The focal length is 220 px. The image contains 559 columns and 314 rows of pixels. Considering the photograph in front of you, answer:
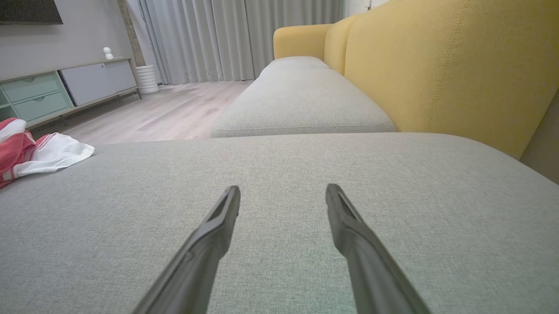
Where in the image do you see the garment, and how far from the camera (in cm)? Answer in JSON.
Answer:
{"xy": [39, 152], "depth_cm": 37.7}

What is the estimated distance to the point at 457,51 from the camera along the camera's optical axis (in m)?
0.444

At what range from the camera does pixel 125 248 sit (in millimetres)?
204

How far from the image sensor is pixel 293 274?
17.6 cm

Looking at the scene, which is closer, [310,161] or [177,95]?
[310,161]

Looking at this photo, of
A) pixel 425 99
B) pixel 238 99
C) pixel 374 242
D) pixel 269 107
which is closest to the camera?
pixel 374 242

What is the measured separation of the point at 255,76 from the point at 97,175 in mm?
3626

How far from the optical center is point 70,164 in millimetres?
369

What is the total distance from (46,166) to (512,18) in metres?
0.910

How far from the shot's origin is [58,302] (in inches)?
6.56

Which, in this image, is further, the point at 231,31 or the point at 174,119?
the point at 231,31

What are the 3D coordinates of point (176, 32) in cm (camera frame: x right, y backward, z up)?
(-164.1, -333.0, 225.3)

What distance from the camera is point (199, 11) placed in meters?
3.158

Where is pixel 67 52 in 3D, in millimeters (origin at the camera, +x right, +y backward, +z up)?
(-2187, -2087, 1260)

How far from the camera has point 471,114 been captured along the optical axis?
0.496m

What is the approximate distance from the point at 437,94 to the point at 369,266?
0.599 metres

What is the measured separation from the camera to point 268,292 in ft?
0.544

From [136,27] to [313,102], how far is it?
3808mm
